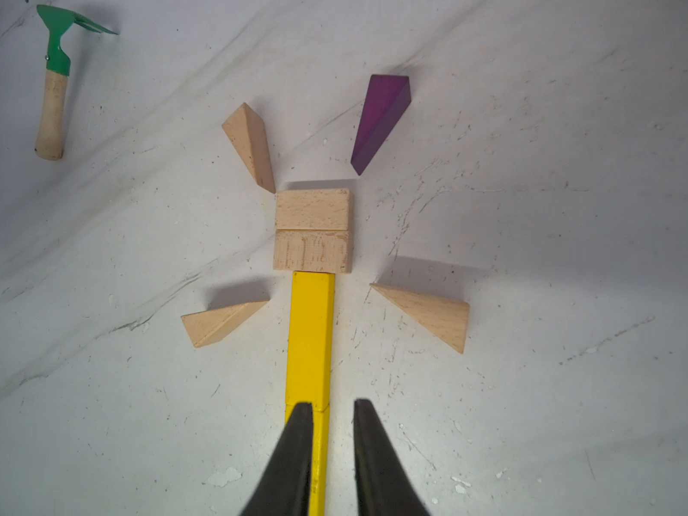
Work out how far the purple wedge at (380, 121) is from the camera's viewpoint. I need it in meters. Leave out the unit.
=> 0.21
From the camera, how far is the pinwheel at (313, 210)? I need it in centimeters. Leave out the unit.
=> 22
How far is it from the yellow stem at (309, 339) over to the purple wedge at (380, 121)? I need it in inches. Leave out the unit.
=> 6
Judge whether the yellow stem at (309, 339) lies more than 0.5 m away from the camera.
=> no
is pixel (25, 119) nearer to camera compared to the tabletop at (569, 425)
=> no
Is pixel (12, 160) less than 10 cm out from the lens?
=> no
